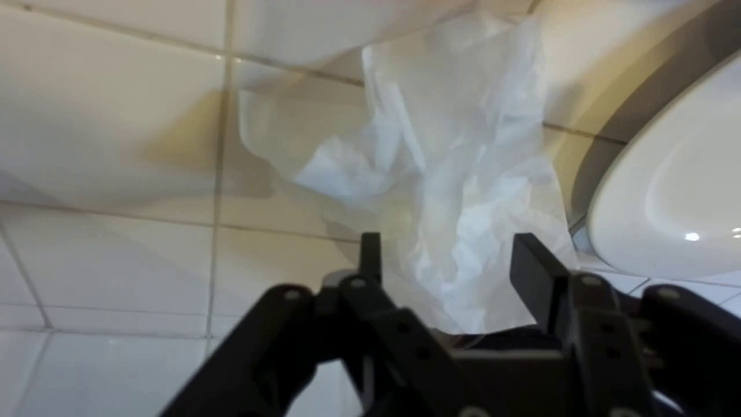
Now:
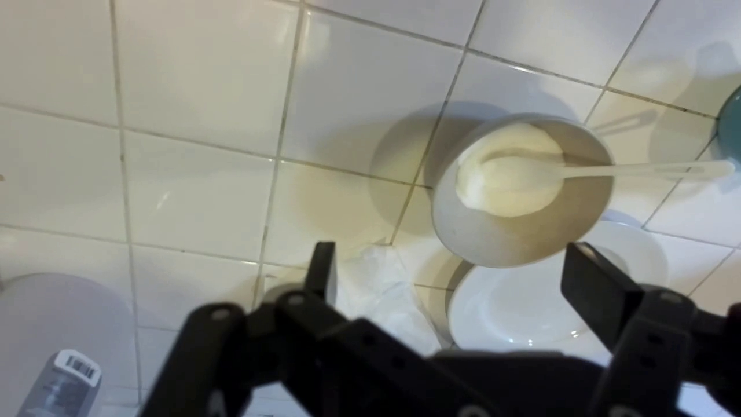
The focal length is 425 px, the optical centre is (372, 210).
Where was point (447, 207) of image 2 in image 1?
out of view
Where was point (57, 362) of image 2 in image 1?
out of view
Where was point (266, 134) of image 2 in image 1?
out of view
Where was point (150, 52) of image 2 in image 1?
out of view
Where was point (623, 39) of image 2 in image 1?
out of view
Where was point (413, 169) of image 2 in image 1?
out of view
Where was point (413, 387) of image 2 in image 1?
on the gripper
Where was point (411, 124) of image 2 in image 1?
out of view
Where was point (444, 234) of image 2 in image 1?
out of view
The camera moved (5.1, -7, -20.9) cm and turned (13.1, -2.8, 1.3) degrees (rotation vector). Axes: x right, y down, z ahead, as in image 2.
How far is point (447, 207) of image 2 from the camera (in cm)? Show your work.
In image 1: out of view, so can't triangulate
Depth by eye: about 31.6 cm
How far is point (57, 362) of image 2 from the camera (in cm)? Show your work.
In image 1: out of view, so can't triangulate
Depth by eye: about 32.5 cm
